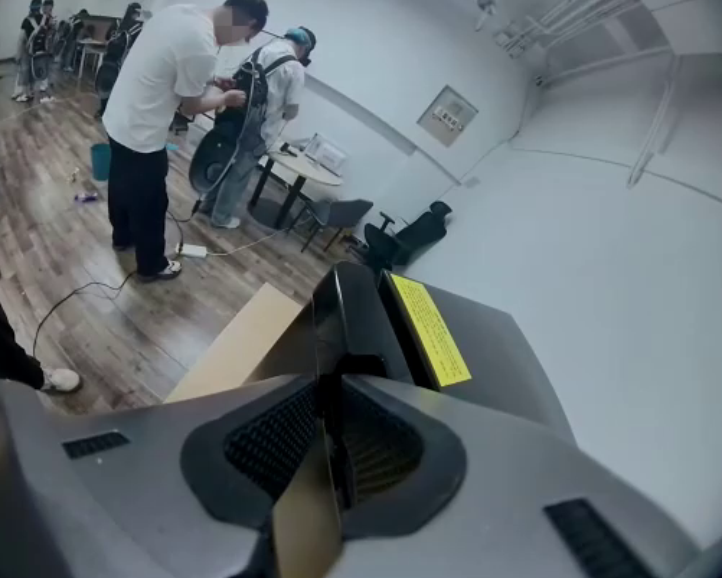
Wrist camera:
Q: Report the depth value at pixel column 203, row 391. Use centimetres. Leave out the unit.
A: 39.3
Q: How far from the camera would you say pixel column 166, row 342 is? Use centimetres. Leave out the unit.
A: 90.8
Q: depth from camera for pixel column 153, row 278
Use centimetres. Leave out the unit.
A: 100.0
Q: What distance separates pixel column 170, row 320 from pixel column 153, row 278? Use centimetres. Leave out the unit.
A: 31.1
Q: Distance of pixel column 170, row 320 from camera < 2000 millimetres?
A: Yes.
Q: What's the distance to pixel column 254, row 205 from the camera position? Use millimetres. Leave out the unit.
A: 2058
